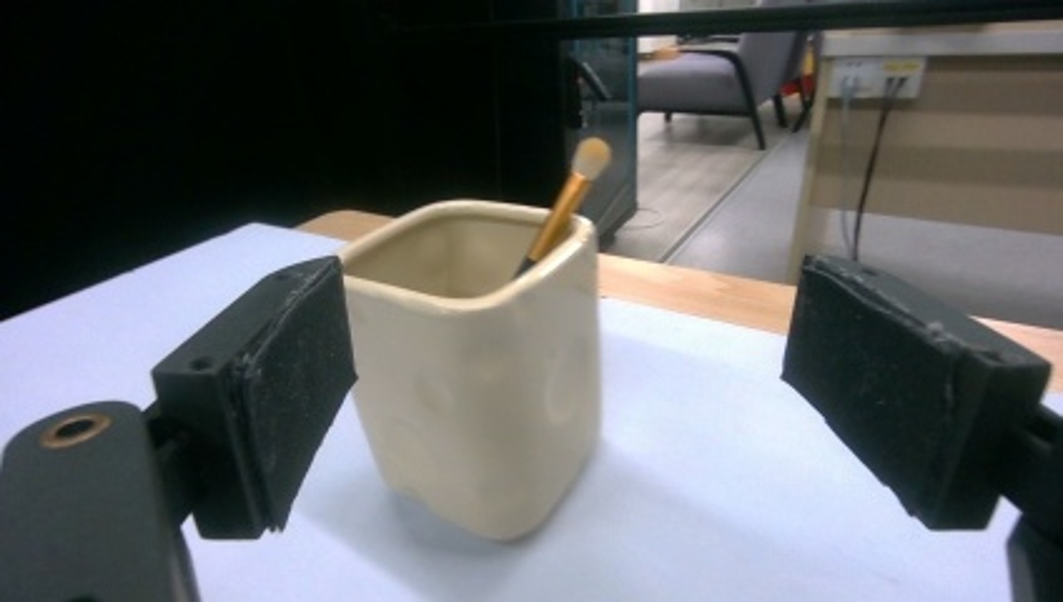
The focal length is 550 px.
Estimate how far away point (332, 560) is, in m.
0.211
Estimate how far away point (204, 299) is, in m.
0.416
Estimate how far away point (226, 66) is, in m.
1.156
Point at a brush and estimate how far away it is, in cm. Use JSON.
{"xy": [592, 156], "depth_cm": 18.5}
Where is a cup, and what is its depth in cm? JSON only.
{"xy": [477, 357], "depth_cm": 16.1}
